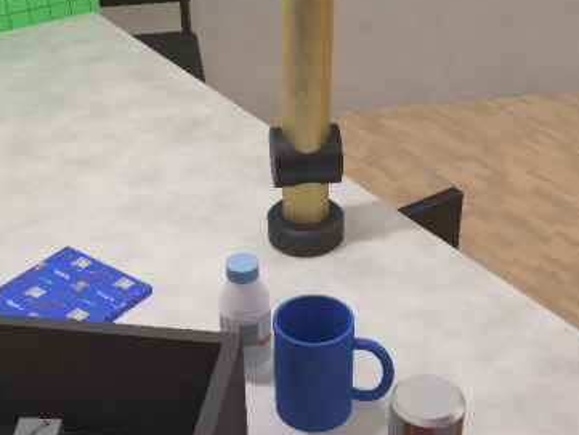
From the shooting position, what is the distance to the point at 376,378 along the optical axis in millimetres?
860

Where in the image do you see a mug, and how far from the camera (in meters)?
(319, 368), 0.762 meters

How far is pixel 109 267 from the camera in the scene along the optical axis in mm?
1000

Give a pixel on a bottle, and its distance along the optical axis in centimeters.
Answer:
(247, 312), 81.7 centimeters

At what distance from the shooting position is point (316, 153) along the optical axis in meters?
0.972

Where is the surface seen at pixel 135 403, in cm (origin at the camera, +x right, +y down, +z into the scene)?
(-13.0, 15.8, 77.1)

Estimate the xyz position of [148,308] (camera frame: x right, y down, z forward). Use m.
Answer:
(-0.148, 0.096, 0.954)

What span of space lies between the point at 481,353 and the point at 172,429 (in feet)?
1.014

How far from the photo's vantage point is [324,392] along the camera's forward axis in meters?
0.778

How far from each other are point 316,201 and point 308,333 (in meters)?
0.220

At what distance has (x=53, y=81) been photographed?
1457 mm

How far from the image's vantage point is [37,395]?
0.783 meters

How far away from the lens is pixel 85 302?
947mm

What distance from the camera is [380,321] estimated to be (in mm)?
930
